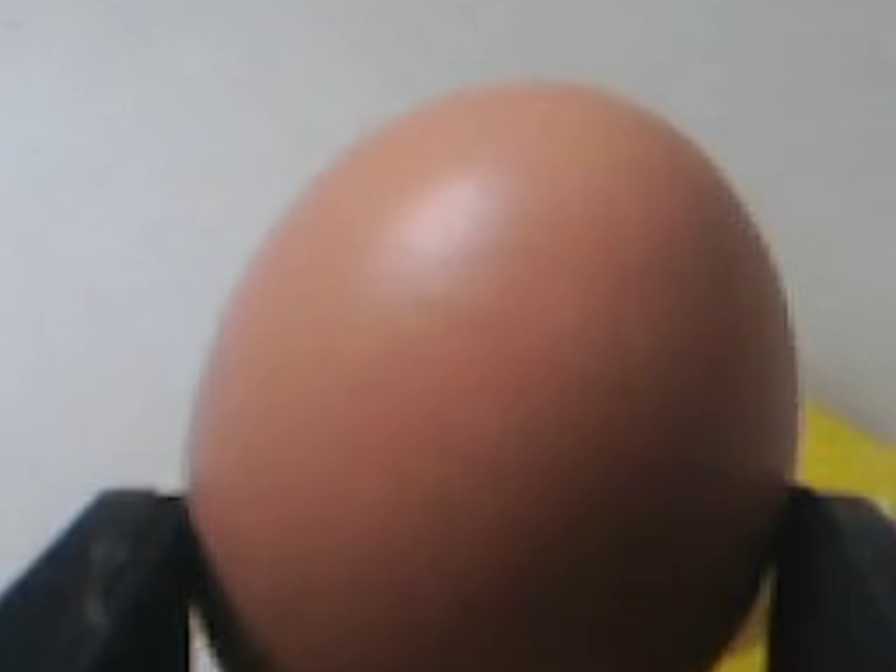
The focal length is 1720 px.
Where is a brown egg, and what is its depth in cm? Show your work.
Pixel: (498, 411)
Endpoints: (209, 370), (773, 524)
Span in the image = √((773 - 209)² + (524 - 370)²) = 585 px
Actual span ≈ 3.8 cm
Distance from the camera = focal length · actual span / span in the image = 1720 · 3.8 / 585 = 11.2 cm
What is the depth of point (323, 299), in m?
0.11
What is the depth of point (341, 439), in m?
0.10
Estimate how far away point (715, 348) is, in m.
0.11
